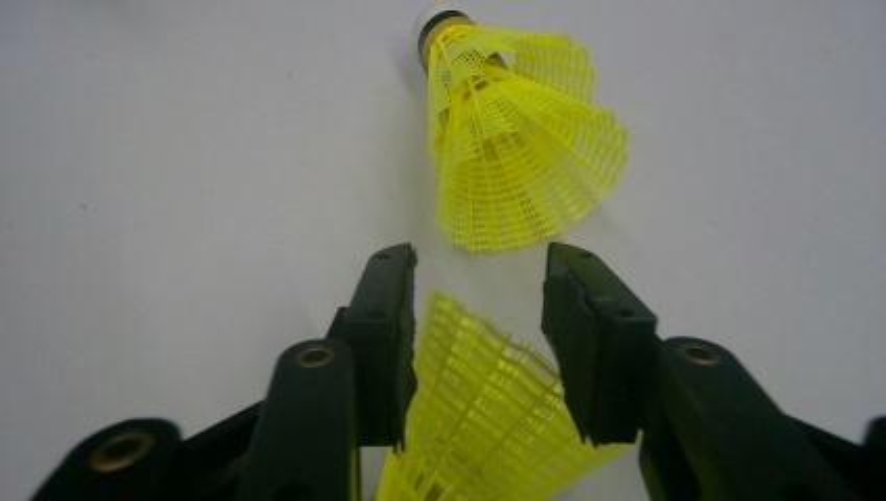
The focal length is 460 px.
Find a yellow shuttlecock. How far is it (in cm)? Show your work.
Location: (527, 145)
Edge pixels: (516, 32), (539, 239)
Apparent size = sqrt((539 - 516)^2 + (239 - 32)^2) = 208 px
True size: about 7.4 cm
Depth = focal length * true size / apparent size = 460 * 7.4 / 208 = 16.4 cm
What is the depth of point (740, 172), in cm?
20.6
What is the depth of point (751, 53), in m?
0.242
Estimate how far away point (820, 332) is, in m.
0.177
